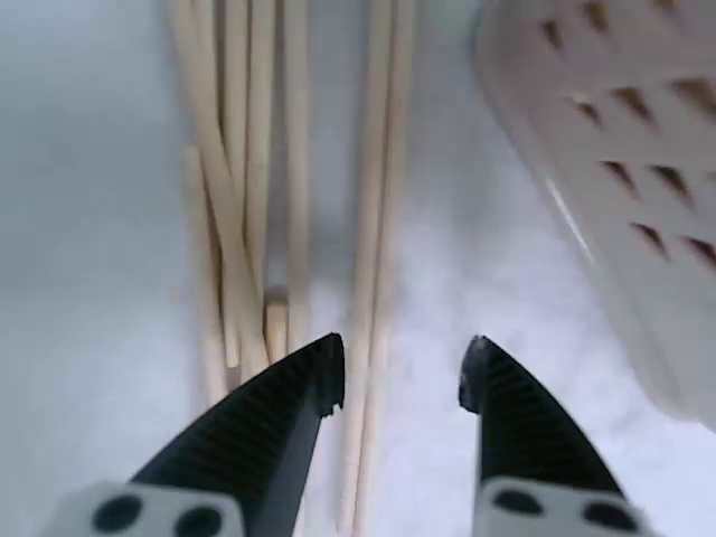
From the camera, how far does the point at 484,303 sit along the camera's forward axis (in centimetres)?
17.6

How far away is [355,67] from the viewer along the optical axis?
150 mm

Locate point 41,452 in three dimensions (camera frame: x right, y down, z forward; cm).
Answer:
(-10.4, 6.4, 17.0)

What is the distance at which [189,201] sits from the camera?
0.504 ft

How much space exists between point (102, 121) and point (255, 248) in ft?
0.192

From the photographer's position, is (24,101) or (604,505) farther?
(24,101)

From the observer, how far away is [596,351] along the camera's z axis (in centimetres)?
18.8

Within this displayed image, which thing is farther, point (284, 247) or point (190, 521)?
point (284, 247)

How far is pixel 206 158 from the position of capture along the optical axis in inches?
5.79

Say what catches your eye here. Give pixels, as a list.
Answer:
- basket wall (604, 147)

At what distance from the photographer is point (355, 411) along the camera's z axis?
0.177 m

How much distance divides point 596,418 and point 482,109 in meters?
0.126

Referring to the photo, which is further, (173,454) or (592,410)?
(592,410)

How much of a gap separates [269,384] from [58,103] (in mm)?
107

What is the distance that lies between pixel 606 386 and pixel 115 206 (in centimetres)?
18.4

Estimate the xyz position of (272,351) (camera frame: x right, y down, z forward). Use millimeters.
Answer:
(-26, 30, 165)

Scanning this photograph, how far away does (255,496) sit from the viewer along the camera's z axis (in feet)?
0.264

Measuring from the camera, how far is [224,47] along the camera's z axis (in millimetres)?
142
